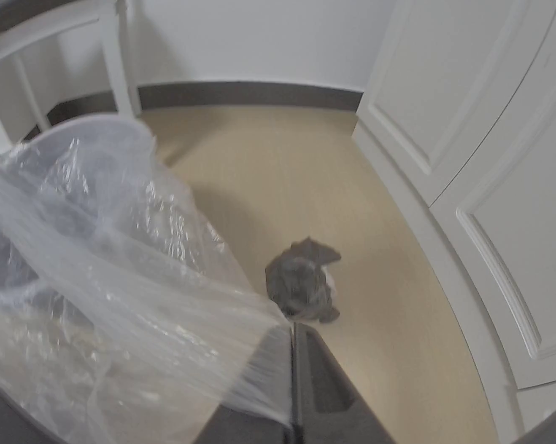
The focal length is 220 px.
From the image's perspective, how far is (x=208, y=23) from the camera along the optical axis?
498 millimetres

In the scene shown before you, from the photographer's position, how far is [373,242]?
447 mm

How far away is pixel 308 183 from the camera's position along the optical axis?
0.529 metres

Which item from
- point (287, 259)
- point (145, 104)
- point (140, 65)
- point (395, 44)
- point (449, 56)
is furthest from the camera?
point (145, 104)

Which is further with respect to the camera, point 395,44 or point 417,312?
point 395,44

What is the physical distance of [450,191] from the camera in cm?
34.5

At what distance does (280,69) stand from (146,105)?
1.622ft

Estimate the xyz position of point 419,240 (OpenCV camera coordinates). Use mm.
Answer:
(331, 45, 453)

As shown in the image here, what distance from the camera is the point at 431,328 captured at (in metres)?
0.338

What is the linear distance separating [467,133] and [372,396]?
470mm

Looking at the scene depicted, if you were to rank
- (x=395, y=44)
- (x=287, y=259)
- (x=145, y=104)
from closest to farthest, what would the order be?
(x=287, y=259) < (x=395, y=44) < (x=145, y=104)

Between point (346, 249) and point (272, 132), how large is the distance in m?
0.434

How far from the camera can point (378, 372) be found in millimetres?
289

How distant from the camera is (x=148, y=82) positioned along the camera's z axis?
59.7 centimetres

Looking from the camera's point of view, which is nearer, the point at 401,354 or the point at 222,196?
the point at 401,354

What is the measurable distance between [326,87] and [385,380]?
0.899m

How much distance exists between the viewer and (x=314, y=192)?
512 mm

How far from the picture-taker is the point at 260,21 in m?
0.519

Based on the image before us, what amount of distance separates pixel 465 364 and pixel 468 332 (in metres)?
0.066

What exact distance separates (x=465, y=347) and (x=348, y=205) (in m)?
0.407

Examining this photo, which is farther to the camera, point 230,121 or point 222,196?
point 230,121

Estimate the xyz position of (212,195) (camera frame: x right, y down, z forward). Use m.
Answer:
(-0.143, -0.057, 0.464)

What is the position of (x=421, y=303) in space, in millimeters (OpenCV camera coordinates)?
(283, 165, 369)
